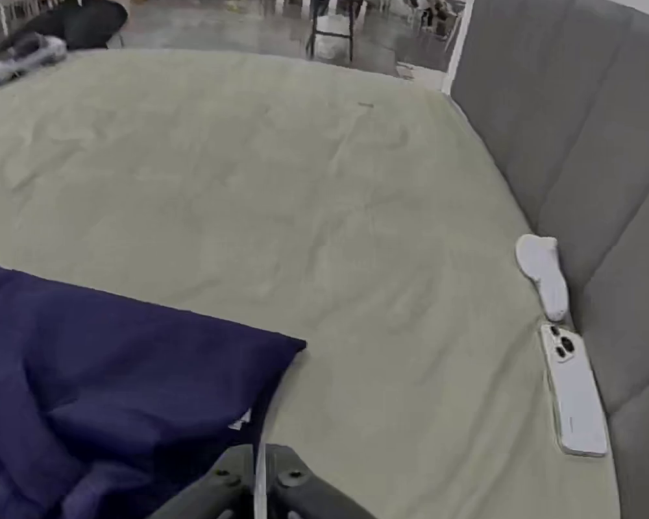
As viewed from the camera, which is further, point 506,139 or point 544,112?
point 506,139

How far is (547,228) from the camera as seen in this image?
500mm

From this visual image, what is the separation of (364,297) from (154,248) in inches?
8.75

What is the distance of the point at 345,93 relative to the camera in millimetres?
806

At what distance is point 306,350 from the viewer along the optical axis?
31.0 centimetres

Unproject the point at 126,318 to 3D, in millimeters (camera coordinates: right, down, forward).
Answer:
(-160, 47, 268)

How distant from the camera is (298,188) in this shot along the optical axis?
1.575 feet

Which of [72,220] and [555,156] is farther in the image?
[555,156]

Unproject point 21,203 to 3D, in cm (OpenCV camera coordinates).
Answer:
(-38.8, -8.3, 36.7)

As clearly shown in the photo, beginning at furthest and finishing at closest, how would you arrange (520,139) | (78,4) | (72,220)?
(78,4), (520,139), (72,220)

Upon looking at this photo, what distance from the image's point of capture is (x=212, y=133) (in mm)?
555

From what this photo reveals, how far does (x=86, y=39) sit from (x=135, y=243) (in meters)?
1.20

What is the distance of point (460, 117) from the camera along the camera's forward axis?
2.819 ft

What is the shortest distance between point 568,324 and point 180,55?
3.509ft

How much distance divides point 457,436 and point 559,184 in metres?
0.40

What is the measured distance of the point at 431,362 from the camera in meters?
0.33

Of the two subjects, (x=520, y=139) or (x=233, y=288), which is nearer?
(x=233, y=288)

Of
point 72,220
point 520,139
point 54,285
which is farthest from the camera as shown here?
point 520,139

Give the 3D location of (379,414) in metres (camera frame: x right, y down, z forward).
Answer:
(0.048, 0.123, 0.281)

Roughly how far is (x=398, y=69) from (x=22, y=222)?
3.32 m

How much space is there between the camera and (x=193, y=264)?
0.35 metres

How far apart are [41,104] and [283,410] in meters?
0.79

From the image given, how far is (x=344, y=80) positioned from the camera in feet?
2.90
